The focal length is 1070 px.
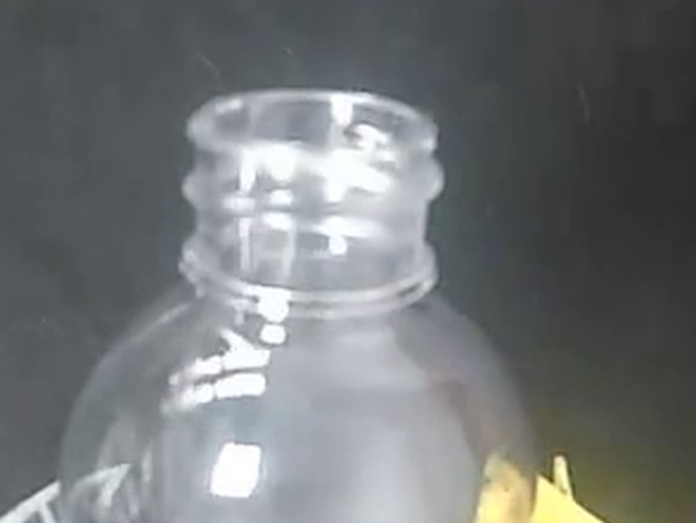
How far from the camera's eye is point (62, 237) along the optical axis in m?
0.204

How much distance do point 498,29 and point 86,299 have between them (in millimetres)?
91

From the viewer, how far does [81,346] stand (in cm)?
20.6

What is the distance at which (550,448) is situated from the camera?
19.8cm

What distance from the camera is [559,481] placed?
197 mm

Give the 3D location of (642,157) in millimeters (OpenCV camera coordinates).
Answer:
(50, -18, 190)

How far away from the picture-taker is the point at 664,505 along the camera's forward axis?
0.196 m

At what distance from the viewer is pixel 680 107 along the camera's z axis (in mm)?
189

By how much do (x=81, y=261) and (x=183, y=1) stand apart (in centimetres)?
5.2

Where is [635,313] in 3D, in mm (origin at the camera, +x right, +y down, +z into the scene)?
(51, 9, 193)

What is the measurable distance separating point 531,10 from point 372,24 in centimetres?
2.7

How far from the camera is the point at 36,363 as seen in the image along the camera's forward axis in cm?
20.8

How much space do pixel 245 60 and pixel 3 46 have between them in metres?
0.046

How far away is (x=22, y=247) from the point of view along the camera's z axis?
20.5 cm

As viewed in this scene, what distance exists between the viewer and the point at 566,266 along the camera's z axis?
0.194m

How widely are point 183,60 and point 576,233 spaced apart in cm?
7.7

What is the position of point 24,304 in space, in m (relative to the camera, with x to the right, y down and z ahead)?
(-0.063, 0.008, 0.206)
